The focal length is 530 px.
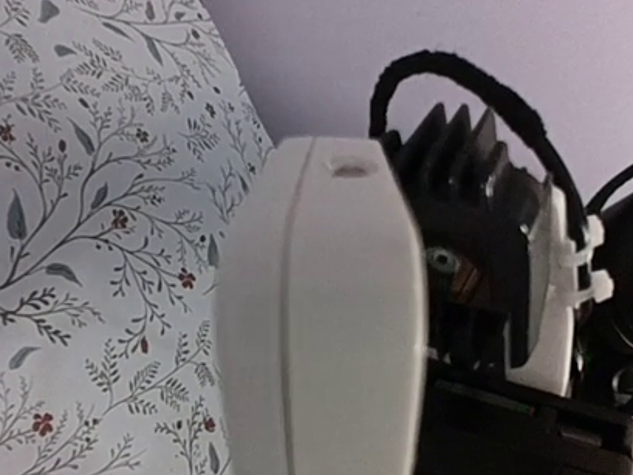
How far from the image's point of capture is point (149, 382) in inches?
13.25

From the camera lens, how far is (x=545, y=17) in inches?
21.64

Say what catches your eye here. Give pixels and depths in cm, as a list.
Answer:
- long white bar (322, 372): 4.2 cm

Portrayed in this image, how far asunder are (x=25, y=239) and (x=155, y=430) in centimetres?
15.0

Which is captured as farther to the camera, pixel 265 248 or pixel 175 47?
pixel 175 47

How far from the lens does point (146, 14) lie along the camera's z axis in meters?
0.488

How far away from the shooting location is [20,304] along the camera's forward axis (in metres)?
0.270

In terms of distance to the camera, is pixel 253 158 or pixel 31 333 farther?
pixel 253 158

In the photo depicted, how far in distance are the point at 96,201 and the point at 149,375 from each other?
0.127m

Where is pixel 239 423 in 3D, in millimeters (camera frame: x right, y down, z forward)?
(-7, 16, 43)

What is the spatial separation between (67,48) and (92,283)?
193 mm

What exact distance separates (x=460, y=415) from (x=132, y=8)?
19.23 inches

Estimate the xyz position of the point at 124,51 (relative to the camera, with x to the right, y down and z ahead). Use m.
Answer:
(-0.173, -0.169, 0.437)

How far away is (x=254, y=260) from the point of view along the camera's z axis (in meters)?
0.043

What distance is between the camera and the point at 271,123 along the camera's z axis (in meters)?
0.692

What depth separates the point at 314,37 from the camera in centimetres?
64.1

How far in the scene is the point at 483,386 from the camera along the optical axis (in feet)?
0.476

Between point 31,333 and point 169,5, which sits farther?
point 169,5
